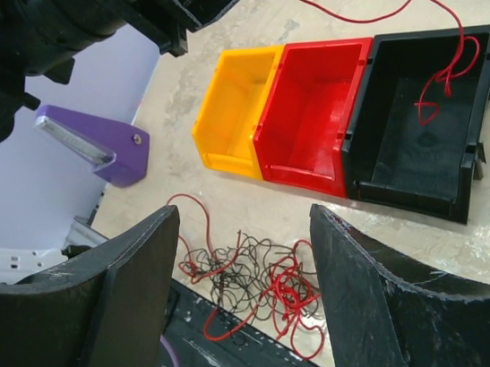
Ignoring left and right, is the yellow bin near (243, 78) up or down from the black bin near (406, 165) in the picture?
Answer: Up.
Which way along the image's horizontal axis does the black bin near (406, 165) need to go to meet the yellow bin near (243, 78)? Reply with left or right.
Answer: Left.
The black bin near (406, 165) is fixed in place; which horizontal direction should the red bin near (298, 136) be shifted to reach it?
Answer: Right.
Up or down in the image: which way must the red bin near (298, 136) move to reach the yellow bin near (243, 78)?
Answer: Up.
